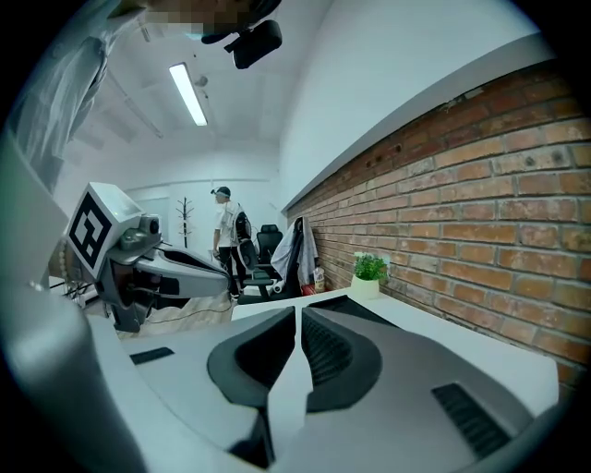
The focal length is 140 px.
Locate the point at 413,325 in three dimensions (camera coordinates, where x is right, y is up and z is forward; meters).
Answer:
(0.356, -0.271, 0.307)

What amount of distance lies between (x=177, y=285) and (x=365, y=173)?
2.848 feet

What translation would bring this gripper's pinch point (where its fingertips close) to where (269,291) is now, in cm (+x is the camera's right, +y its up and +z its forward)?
(-24.9, -44.8, 111.7)

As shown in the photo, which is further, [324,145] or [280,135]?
[280,135]

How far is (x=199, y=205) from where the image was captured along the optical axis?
100.10 inches

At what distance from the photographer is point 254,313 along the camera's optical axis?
17.38 inches

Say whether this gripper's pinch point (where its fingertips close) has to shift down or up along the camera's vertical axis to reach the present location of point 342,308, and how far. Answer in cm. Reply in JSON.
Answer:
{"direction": "down", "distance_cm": 14.0}

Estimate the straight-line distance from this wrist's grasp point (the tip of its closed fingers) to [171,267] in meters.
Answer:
0.122

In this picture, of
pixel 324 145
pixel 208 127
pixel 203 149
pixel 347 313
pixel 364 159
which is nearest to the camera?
pixel 347 313

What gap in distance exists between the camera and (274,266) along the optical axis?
143.4 centimetres

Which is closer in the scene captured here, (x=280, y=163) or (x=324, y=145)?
(x=324, y=145)

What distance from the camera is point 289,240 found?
53.93 inches

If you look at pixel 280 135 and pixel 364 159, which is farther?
pixel 280 135

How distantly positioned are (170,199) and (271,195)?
7.467 ft

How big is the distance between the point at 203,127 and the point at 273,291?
12.653 ft

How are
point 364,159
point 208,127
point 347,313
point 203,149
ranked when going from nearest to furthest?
point 347,313
point 364,159
point 208,127
point 203,149

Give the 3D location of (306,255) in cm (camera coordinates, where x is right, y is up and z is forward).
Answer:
(8.5, -16.6, 126.3)

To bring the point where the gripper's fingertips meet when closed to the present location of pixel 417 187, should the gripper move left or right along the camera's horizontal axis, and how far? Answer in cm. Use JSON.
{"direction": "right", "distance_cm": 46.7}

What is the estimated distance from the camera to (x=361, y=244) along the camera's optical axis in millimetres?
757

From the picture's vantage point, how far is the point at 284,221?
9.851 ft

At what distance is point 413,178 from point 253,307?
79.5 cm

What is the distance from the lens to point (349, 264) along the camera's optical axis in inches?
34.15

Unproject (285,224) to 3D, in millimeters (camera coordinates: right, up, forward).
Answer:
(-242, 292, 3010)

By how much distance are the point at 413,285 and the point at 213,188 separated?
334.3 centimetres

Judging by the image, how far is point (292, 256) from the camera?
128.4 cm

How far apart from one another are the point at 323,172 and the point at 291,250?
0.782 metres

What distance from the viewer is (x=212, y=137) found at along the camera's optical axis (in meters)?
2.508
